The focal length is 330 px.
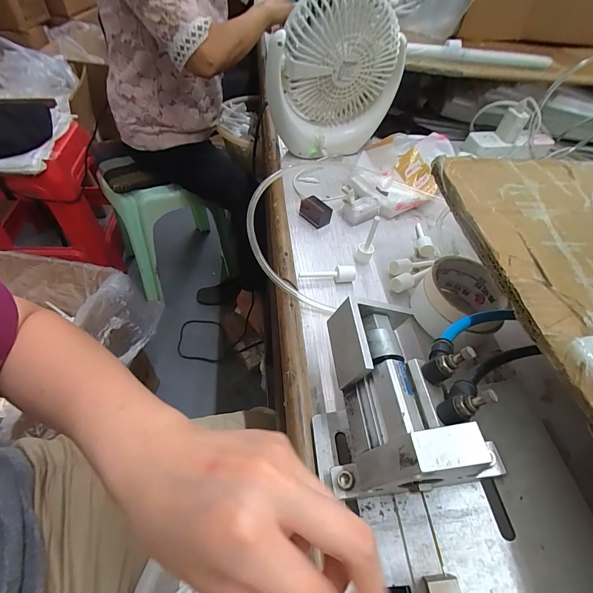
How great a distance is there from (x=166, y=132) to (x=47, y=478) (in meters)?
0.743

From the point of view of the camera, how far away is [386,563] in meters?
0.208

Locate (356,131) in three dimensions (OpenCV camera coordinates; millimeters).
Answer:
(99, -269, 545)

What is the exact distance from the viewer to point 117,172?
0.935 m

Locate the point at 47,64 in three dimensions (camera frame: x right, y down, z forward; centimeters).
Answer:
(-87.8, -82.0, 118.0)

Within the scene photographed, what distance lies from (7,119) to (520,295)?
49.04 inches

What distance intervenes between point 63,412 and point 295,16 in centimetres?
49.4

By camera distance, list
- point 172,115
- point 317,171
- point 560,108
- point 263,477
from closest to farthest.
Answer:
point 263,477, point 317,171, point 560,108, point 172,115

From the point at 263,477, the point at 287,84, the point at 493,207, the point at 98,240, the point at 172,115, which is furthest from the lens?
the point at 98,240

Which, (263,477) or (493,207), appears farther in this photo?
(493,207)

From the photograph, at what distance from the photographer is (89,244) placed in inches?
44.19

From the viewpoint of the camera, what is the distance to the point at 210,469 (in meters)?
0.148

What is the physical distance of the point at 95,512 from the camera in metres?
0.339

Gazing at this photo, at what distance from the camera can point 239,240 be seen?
118.7 cm

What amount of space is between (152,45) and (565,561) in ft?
3.041

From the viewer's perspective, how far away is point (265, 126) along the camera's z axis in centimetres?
63.8

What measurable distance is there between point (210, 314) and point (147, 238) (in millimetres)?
330

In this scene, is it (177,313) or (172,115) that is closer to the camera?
(172,115)

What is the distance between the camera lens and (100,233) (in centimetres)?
115.2

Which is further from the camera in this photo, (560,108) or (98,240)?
(98,240)

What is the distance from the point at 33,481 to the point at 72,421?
0.717 feet

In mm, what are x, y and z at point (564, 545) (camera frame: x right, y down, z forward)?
(155, 145, 194)

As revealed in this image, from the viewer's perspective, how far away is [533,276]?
0.723 feet
